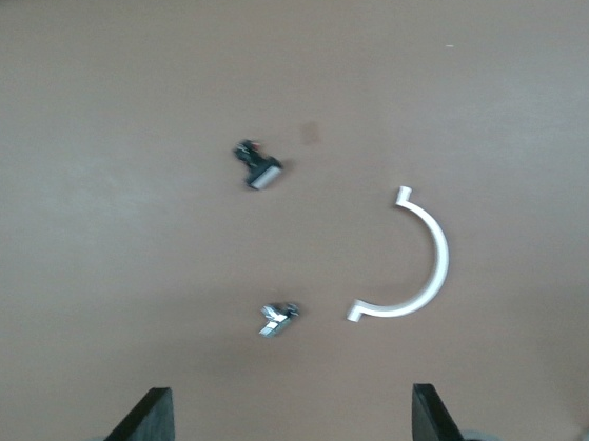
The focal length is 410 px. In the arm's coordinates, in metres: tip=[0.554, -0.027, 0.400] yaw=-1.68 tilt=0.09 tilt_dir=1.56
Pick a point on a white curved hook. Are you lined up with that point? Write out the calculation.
White curved hook: at (360, 307)
Going straight down, the gripper lands at: (339, 257)
Gap right in the picture: about 0.029 m
Gap up in the picture: about -0.067 m
Picture right, in the arm's axes = (cos(yaw), sin(yaw)) = (cos(-1.68), sin(-1.68)) = (-0.109, -0.994)
Picture up, in the arm's axes = (-sin(yaw), cos(yaw)) = (0.994, -0.109)
Move = gap right * picture right + gap up * picture up = 0.029 * (-0.109, -0.994) + (-0.067) * (0.994, -0.109) = (-0.070, -0.022) m
Target = tip + move = (0.554, -0.027) + (-0.070, -0.022) = (0.484, -0.049) m
Distance to move = sqrt((-0.070)^2 + (-0.022)^2) = 0.073 m
Lined up (within 0.02 m)? 0.073 >= 0.02, so no
